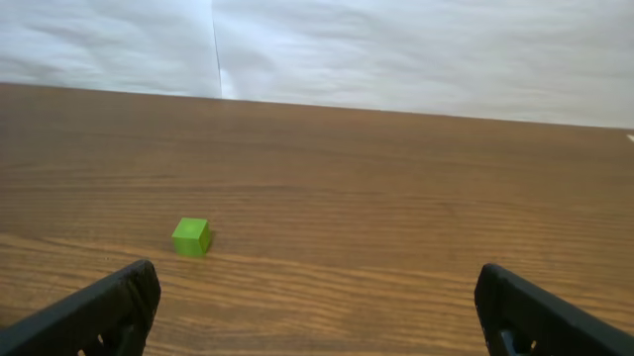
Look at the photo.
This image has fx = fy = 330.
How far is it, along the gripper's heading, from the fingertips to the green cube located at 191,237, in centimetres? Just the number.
17.2
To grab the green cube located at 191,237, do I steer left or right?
left
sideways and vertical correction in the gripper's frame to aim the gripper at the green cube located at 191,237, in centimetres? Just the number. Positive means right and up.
[-12.2, -12.1]
